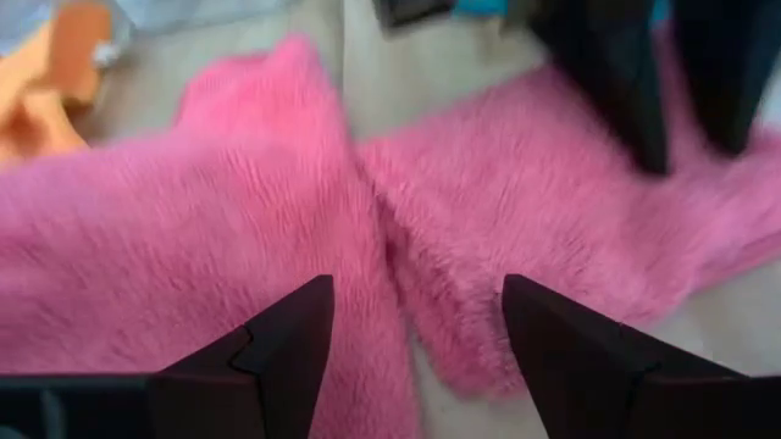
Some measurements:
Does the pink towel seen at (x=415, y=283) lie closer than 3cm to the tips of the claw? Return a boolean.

True

